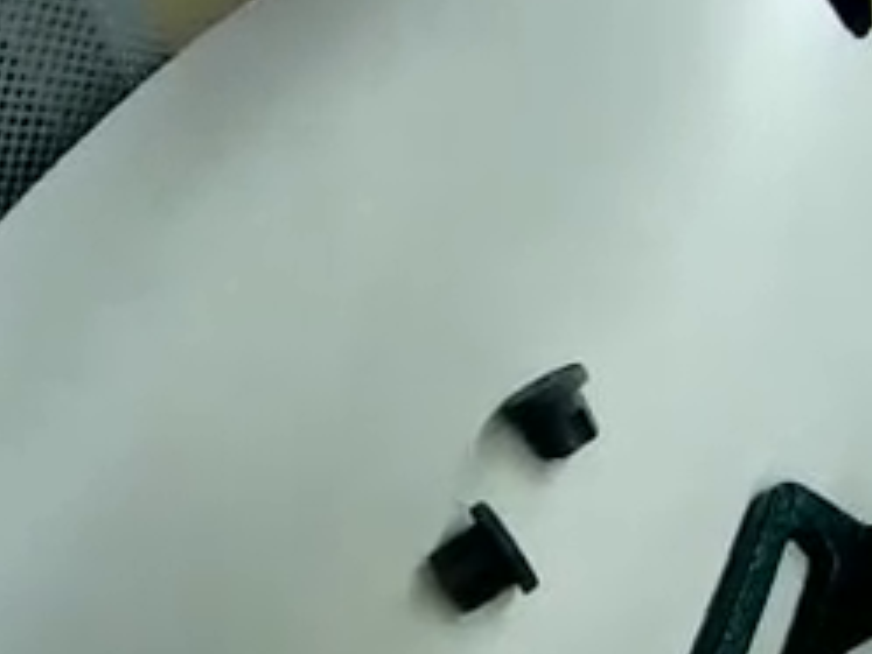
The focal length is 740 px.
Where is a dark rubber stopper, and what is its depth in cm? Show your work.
Location: (478, 561)
Edges: (441, 589), (514, 540)
Apparent size = sqrt((514 - 441)^2 + (589 - 540)^2) = 88 px
True size: about 1.6 cm
Distance = focal length * true size / apparent size = 740 * 1.6 / 88 = 13.5 cm
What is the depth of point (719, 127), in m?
0.205
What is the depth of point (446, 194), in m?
0.173
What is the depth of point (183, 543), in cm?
13.3
